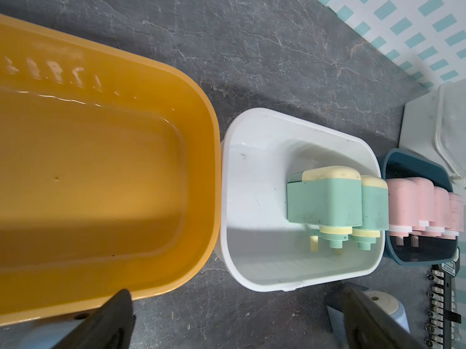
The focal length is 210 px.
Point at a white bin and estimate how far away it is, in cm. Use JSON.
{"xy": [273, 145], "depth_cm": 27.9}
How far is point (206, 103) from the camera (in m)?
0.18
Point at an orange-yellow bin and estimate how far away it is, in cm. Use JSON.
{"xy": [75, 134], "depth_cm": 18.5}
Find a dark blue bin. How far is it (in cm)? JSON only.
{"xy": [401, 164], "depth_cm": 38.3}
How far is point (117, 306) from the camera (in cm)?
8.8
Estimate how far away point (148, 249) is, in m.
0.20
